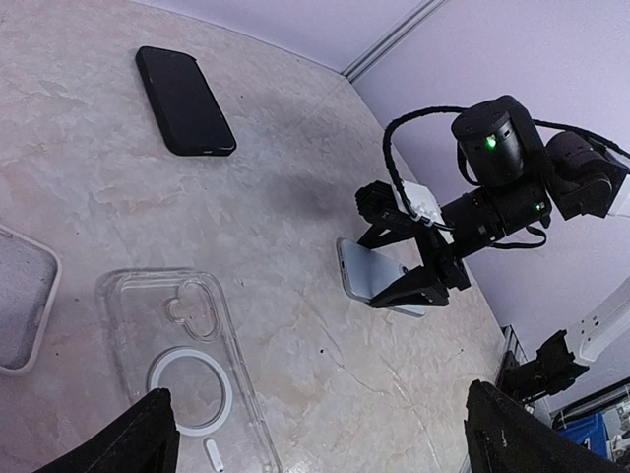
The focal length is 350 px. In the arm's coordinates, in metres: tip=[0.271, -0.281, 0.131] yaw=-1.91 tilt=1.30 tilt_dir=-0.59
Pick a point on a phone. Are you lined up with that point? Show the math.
Phone: at (193, 125)
Going straight down, the gripper lands at: (174, 440)
Error right in the picture: about -0.056 m (measured parallel to the ground, though from here the point appears right of the landing spot)
Error up in the picture: about 0.250 m
Picture right, in the arm's axes = (cos(yaw), sin(yaw)) = (cos(-1.91), sin(-1.91)) = (-0.333, -0.943)
Picture up, in the arm's axes = (-sin(yaw), cos(yaw)) = (0.943, -0.333)
Move = error right * picture right + error up * picture up = -0.056 * (-0.333, -0.943) + 0.250 * (0.943, -0.333) = (0.254, -0.030) m
Target = tip + move = (0.271, -0.281) + (0.254, -0.030) = (0.525, -0.311) m
Distance to move = sqrt(0.254^2 + (-0.030)^2) = 0.256 m
Lined up (within 0.02 m)? 0.256 >= 0.02, so no
